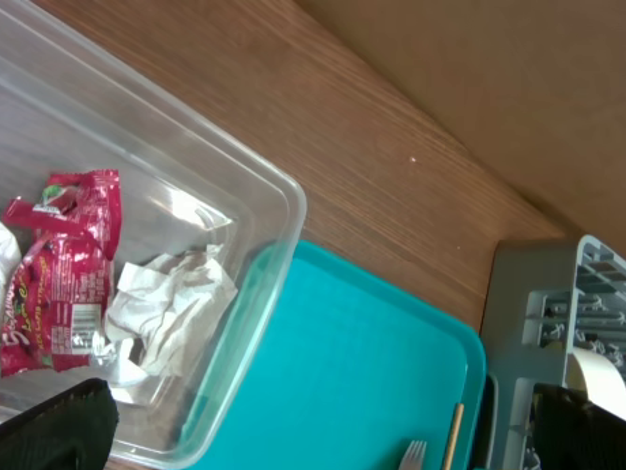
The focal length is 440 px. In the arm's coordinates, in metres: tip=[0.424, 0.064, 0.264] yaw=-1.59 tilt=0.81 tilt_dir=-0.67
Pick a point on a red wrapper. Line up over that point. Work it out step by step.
Red wrapper: at (60, 292)
Spot straight below the gripper: (131, 341)
Error right in the picture ≈ -0.046 m
Error up in the picture ≈ 0.032 m
Picture right, in the arm's axes = (cos(yaw), sin(yaw)) = (cos(-1.59), sin(-1.59)) = (-0.019, -1.000)
Picture up, in the arm's axes = (-sin(yaw), cos(yaw)) = (1.000, -0.019)
Move = error right × picture right + error up × picture up = -0.046 × (-0.019, -1.000) + 0.032 × (1.000, -0.019) = (0.033, 0.045) m
Target = tip + move = (0.424, 0.064) + (0.033, 0.045) = (0.457, 0.109) m
Length of the move = √(0.033² + 0.045²) = 0.056 m
Already lined up (within 0.02 m)? 0.056 ≥ 0.02, so no
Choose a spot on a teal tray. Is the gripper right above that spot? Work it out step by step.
Teal tray: at (369, 363)
Spot straight below the gripper: (131, 341)
Error right in the picture ≈ 0.220 m
Error up in the picture ≈ -0.026 m
Picture right, in the arm's axes = (cos(yaw), sin(yaw)) = (cos(-1.59), sin(-1.59)) = (-0.019, -1.000)
Picture up, in the arm's axes = (-sin(yaw), cos(yaw)) = (1.000, -0.019)
Move = error right × picture right + error up × picture up = 0.220 × (-0.019, -1.000) + (-0.026) × (1.000, -0.019) = (-0.030, -0.220) m
Target = tip + move = (0.424, 0.064) + (-0.030, -0.220) = (0.394, -0.156) m
Length of the move = √((-0.030)² + (-0.220)²) = 0.222 m
Lined up (within 0.02 m)? 0.222 ≥ 0.02, so no
